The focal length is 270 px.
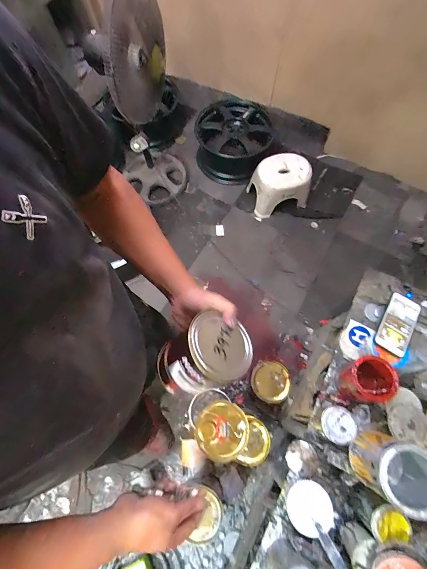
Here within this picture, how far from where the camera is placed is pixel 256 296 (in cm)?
146.4

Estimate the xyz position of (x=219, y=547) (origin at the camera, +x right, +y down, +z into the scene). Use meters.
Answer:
(0.025, 1.052, 1.082)

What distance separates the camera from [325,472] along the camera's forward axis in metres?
0.665

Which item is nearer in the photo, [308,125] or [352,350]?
[352,350]

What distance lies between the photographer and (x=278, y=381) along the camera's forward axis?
1.091m

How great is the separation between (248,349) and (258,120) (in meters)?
1.771

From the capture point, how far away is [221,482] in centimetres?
118.0

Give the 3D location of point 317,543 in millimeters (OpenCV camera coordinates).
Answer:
(216, 537, 560)

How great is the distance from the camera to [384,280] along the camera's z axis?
0.858 metres

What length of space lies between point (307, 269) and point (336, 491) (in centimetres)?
110.4

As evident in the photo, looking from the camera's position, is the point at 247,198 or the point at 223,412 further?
the point at 247,198

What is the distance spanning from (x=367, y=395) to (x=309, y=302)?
2.827ft

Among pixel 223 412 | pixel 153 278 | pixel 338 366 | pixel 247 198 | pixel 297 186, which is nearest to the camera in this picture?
pixel 153 278

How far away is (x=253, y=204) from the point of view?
169.0cm

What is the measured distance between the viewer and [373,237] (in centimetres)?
168.8

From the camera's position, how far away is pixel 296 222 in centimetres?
163.8

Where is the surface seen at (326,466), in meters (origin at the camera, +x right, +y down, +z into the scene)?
(0.281, 0.450, 0.669)

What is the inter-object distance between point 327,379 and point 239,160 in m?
1.399

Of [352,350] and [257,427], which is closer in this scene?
[352,350]

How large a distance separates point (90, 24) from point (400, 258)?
2.360 meters

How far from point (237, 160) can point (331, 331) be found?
1.152 metres

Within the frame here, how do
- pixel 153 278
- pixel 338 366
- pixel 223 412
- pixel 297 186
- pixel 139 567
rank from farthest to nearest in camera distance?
pixel 297 186 > pixel 139 567 > pixel 223 412 > pixel 338 366 > pixel 153 278

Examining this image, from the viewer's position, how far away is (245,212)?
66.18 inches
